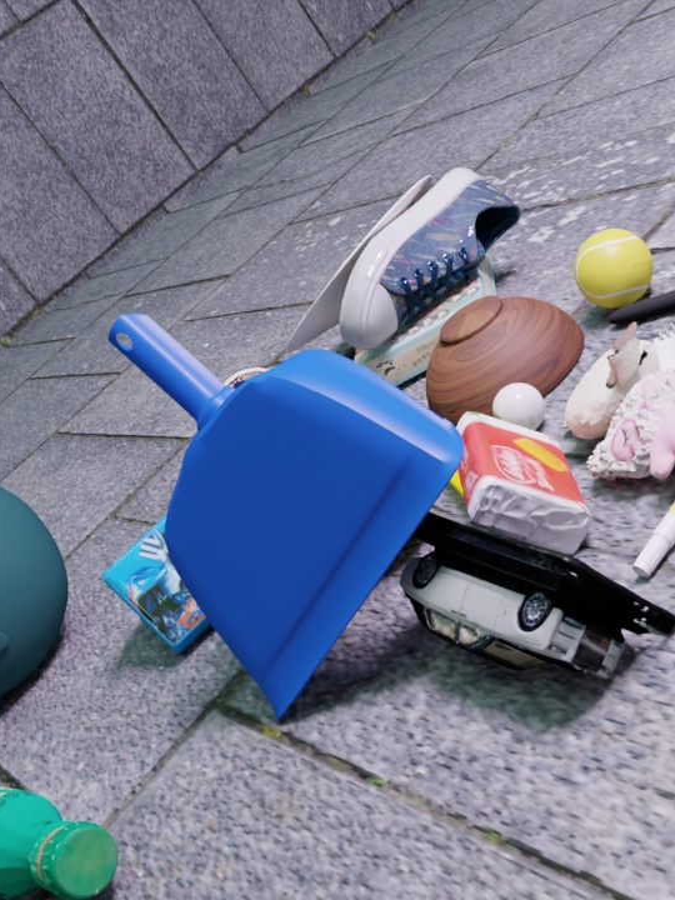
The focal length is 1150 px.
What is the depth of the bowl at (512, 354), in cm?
96.5
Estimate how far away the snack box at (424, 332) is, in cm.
115.5
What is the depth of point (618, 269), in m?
0.918
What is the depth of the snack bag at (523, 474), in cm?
75.6
